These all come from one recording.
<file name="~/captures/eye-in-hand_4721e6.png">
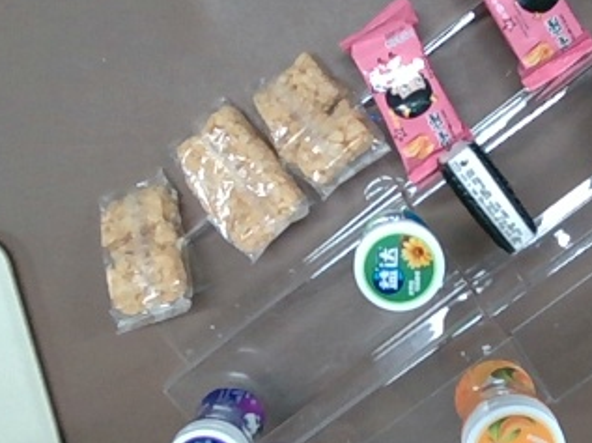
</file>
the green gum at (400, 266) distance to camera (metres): 0.429
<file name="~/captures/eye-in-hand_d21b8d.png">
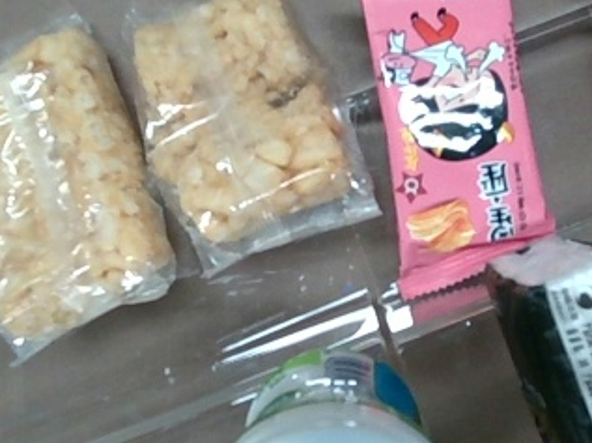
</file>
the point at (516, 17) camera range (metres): 0.294
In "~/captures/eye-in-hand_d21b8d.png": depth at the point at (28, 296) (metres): 0.262
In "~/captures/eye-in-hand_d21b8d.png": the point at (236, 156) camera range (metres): 0.252
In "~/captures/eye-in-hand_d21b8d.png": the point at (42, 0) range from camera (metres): 0.308
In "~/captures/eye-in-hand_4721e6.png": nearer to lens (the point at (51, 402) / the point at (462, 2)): point at (462, 2)
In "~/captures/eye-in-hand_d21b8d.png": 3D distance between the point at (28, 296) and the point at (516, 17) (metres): 0.218
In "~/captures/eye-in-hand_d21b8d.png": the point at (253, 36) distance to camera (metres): 0.271
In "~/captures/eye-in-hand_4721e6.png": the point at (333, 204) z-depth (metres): 0.597
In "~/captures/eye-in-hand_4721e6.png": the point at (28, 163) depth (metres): 0.631
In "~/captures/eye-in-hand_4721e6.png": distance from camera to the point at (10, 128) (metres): 0.629
